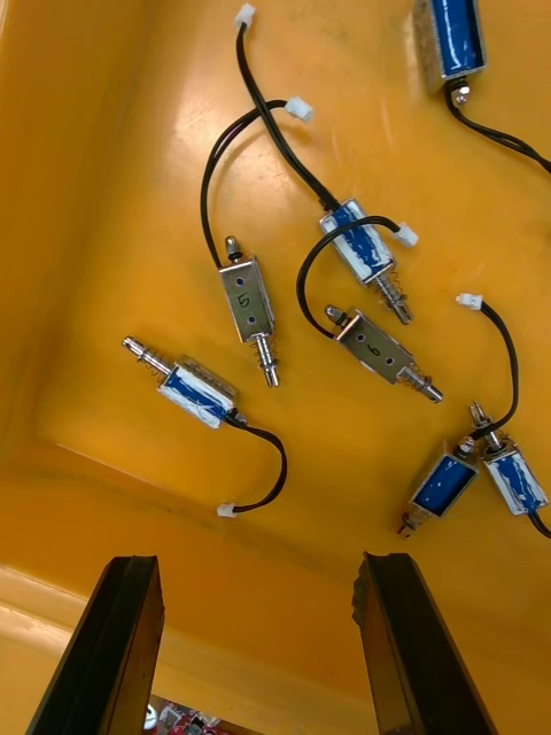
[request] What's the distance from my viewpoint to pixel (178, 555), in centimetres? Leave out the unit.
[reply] 18.1
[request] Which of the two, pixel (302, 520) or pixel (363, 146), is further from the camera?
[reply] pixel (302, 520)
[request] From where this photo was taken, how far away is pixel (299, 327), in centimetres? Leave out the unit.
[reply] 18.8
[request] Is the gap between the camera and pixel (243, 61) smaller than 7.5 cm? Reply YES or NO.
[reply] NO
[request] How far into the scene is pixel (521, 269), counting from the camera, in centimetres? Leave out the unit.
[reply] 17.6
